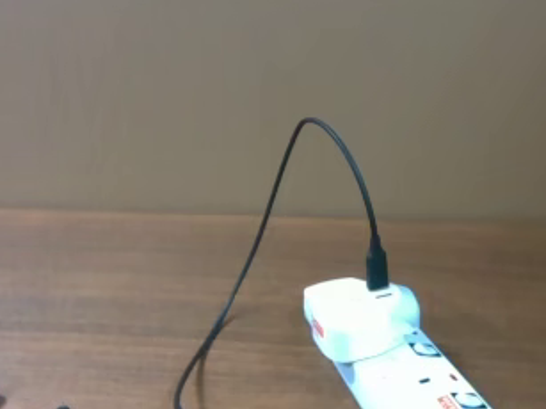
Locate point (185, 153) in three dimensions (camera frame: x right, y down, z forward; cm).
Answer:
(-9.2, -5.5, 65.8)

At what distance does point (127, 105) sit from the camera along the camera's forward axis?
649 mm

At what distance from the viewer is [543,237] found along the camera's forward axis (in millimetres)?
569

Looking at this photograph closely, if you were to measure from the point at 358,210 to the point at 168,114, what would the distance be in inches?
9.06

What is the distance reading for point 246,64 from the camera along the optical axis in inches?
23.88

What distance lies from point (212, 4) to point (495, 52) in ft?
0.926

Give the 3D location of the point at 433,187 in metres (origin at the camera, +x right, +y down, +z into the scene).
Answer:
(0.177, -0.019, 0.620)

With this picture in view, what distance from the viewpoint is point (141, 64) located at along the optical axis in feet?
2.061

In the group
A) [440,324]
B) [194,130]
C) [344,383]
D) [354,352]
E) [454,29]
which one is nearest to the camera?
[354,352]

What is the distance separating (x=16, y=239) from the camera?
2.101 ft

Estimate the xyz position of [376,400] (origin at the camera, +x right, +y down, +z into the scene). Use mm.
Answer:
(62, 119, 338)

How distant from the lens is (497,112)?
0.575 meters

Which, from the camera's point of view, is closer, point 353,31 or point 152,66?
point 353,31

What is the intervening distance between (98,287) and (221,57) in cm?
25.6

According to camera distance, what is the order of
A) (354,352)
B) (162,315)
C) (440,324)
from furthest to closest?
(162,315), (440,324), (354,352)

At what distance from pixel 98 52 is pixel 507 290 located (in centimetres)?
47.0

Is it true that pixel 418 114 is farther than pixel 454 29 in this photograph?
Yes

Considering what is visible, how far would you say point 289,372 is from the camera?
1.320 ft

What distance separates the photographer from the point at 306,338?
436 mm

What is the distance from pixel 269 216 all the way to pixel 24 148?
0.284m

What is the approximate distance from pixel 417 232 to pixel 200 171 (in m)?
0.249

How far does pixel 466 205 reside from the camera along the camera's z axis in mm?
620

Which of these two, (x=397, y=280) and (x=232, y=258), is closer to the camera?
(x=397, y=280)
